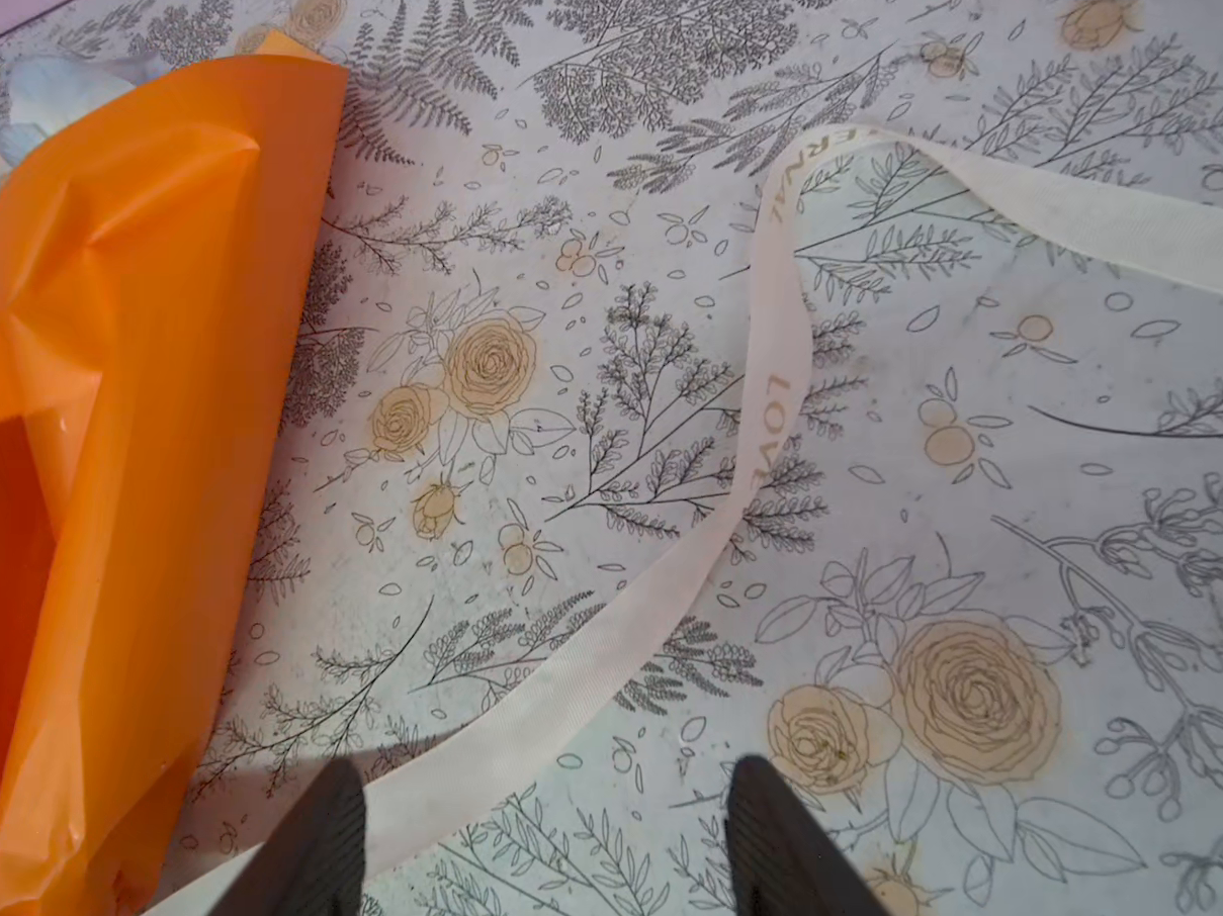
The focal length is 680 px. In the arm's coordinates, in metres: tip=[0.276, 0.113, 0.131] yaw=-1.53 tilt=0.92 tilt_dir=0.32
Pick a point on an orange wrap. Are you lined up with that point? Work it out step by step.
Orange wrap: pixel (95, 526)
Where the gripper would land if lowered straight down: (679, 755)
Gap right in the picture ≈ -0.145 m
Gap up in the picture ≈ 0.057 m
Picture right, in the arm's axes = (cos(yaw), sin(yaw)) = (cos(-1.53), sin(-1.53)) = (0.041, -0.999)
Picture up, in the arm's axes = (-sin(yaw), cos(yaw)) = (0.999, 0.041)
Move = gap right × picture right + gap up × picture up = -0.145 × (0.041, -0.999) + 0.057 × (0.999, 0.041) = (0.051, 0.147) m
New position = tip + move = (0.276, 0.113) + (0.051, 0.147) = (0.327, 0.260) m
Distance to move = √(0.051² + 0.147²) = 0.156 m
Lined up (within 0.02 m)? 0.156 ≥ 0.02, so no
